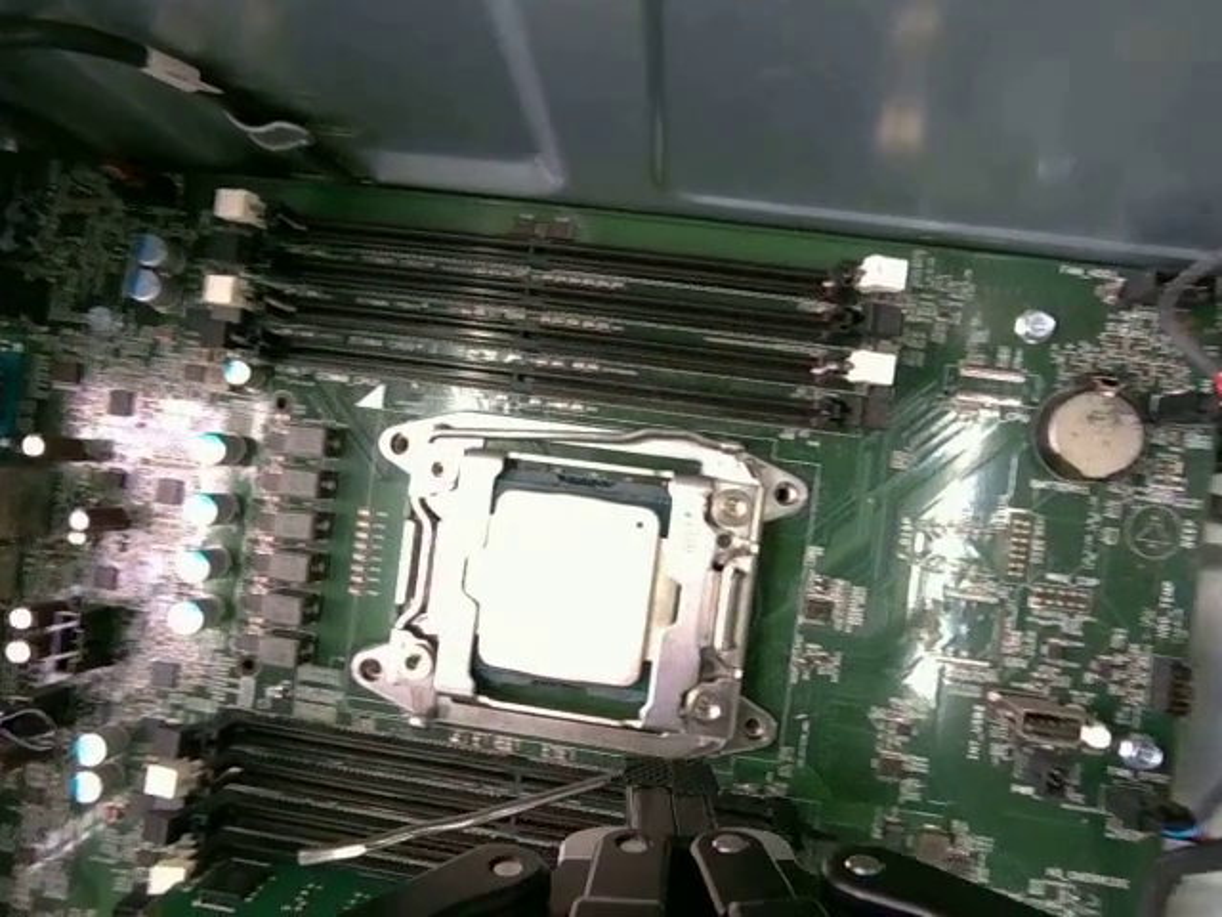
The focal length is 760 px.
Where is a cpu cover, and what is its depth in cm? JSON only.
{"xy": [443, 575], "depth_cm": 17.8}
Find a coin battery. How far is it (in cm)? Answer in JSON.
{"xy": [1093, 426], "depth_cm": 16.8}
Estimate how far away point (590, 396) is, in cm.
18.1
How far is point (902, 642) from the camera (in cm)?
17.6
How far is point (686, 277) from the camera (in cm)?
17.9
